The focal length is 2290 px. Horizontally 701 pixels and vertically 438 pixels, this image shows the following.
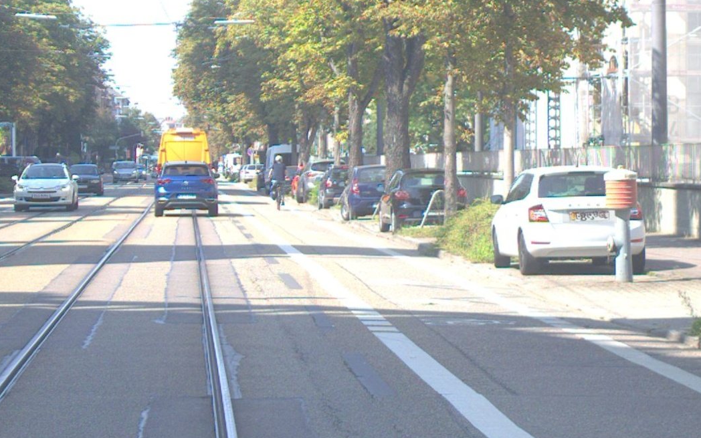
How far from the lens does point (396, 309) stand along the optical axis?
906 inches

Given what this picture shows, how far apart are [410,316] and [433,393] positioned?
23.4ft

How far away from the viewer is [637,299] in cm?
2614

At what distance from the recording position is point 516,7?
143ft

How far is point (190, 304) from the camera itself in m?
23.2

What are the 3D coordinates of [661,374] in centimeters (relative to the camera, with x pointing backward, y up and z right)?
(-1657, -111, 223)

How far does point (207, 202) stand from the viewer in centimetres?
6316

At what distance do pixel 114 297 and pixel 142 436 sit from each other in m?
12.0

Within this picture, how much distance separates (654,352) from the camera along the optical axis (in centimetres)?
1854

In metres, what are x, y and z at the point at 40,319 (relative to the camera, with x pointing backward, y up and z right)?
(-20.92, -0.92, -2.84)

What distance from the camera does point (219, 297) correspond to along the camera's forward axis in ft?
80.4

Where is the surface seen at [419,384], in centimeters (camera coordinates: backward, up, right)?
(-1545, -111, 46)

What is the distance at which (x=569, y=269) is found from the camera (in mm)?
31864

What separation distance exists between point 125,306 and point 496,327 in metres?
4.24

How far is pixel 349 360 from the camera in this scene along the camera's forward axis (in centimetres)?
1716

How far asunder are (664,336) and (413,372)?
477cm

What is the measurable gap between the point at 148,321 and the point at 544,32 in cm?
1691
